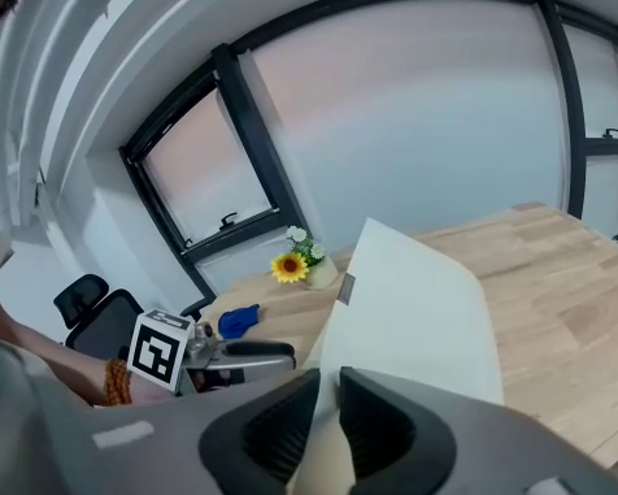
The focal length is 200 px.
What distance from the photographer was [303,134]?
879 mm

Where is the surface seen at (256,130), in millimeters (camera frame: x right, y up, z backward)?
(-243, 528, -825)

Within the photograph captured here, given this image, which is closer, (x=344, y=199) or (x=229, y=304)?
(x=229, y=304)

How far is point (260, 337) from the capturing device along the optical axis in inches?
18.74

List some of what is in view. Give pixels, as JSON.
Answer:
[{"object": "raised lid", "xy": [416, 308]}]

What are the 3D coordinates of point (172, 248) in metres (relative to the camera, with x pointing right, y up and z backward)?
(-0.945, 0.011, -1.230)

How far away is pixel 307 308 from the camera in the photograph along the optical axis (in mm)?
501

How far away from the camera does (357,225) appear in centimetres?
101.7

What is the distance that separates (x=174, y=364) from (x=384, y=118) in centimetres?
103.7

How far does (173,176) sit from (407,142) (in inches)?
51.78

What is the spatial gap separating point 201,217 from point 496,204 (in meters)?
1.730

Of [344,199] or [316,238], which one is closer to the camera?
[344,199]

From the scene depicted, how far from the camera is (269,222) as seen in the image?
1.052 meters

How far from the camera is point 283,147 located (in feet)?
3.034

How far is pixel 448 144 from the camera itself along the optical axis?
28.88 inches

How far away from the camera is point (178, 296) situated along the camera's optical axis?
125.4 cm

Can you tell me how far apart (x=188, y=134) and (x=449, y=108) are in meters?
1.307

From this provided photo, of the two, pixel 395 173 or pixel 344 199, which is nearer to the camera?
pixel 395 173
